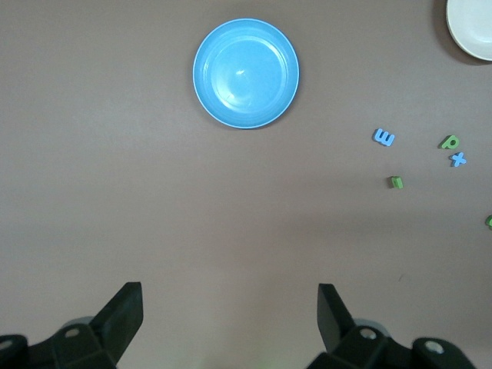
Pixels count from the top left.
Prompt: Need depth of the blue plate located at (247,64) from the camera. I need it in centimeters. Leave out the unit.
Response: 57.2

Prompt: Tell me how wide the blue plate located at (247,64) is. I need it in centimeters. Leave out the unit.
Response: 19.8

